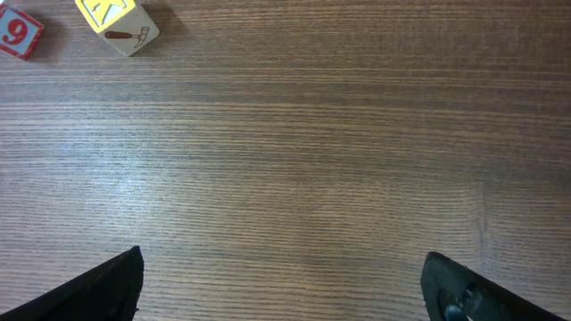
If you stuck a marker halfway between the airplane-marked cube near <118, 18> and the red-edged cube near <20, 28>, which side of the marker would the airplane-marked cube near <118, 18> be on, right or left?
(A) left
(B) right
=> (B)
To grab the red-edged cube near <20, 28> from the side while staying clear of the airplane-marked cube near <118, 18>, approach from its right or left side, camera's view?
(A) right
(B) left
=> (B)
